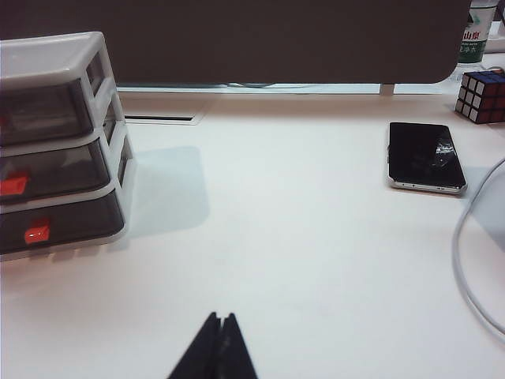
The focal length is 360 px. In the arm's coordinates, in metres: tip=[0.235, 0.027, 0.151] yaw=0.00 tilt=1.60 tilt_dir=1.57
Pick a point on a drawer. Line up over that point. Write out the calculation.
Drawer: pixel (37, 228)
Spot straight below the gripper: below the image
Gap right in the image: about -0.184 m
Gap up in the image: about 0.181 m
Image right, in the arm's axes = (cos(yaw), sin(yaw)) = (cos(0.00), sin(0.00)) = (1.000, 0.000)
Image up, in the arm's axes = (-sin(yaw), cos(yaw)) = (0.000, 1.000)
Move = gap right * image right + gap up * image up = -0.184 * (1.000, 0.000) + 0.181 * (0.000, 1.000) = (-0.184, 0.181) m
New position = tip + move = (0.235, 0.027) + (-0.184, 0.181) = (0.051, 0.208) m
Length of the move = sqrt((-0.184)^2 + 0.181^2) = 0.258 m
Lined up to begin with (within 0.02 m)? 0.258 >= 0.02, so no
